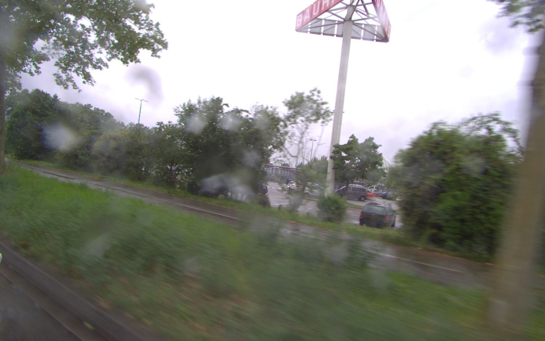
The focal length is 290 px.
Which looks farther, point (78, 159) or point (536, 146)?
point (78, 159)

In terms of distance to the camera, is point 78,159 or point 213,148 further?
point 78,159

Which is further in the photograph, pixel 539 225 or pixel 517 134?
pixel 517 134

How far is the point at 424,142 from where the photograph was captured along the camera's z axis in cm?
911

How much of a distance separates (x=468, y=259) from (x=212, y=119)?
36.8 feet

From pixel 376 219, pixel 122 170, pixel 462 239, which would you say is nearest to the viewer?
pixel 462 239

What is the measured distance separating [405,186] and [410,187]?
0.50 feet

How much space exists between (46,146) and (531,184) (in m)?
34.5

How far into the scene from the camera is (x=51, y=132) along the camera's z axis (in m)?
28.2

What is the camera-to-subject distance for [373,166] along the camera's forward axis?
29.0 meters

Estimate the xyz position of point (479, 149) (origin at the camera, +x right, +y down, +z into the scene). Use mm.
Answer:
(6061, -590, 8525)

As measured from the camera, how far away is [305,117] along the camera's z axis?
40.2 ft

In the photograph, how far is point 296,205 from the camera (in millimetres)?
12715

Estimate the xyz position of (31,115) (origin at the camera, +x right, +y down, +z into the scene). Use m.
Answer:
(-21.91, -4.83, 27.30)

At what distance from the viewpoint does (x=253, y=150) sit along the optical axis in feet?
46.2

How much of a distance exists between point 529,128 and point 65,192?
386 inches

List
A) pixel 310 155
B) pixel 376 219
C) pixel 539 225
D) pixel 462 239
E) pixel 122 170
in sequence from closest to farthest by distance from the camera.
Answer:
pixel 539 225 < pixel 462 239 < pixel 310 155 < pixel 376 219 < pixel 122 170

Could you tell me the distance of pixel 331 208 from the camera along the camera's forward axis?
38.1 feet

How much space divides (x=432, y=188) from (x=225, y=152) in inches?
354

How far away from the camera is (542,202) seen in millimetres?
2493

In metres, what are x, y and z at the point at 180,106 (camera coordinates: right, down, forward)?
(-4.86, -3.25, 15.66)

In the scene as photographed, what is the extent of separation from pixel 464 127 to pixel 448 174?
1641mm

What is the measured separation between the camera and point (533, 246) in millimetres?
2515
